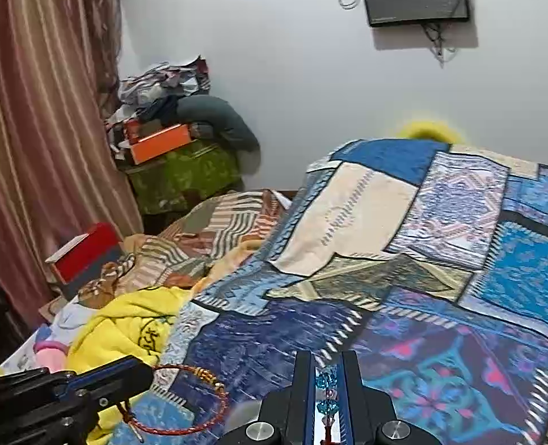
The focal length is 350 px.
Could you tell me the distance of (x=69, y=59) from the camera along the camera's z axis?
1.577 meters

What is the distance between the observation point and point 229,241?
103.6 centimetres

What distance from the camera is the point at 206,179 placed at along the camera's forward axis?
67.91 inches

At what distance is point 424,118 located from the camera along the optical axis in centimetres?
131.2

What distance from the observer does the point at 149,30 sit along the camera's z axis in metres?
1.850

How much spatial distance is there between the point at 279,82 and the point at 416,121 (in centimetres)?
66.3

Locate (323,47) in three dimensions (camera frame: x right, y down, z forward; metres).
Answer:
(0.191, -0.778, 1.398)

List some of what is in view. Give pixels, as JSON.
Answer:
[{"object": "blue-beaded red cord", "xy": [328, 401]}]

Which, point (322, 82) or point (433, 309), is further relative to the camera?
point (322, 82)

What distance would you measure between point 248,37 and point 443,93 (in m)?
0.947

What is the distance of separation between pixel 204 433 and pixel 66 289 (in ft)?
3.496

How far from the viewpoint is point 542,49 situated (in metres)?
0.889

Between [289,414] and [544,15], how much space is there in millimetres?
1459

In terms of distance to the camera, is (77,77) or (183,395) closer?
(183,395)

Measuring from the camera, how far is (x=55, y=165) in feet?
5.288

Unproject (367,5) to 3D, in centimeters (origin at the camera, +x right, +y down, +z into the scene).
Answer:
(32.3, -85.6, 113.6)

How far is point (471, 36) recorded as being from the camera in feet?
3.406

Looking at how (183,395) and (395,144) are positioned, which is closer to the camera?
(183,395)
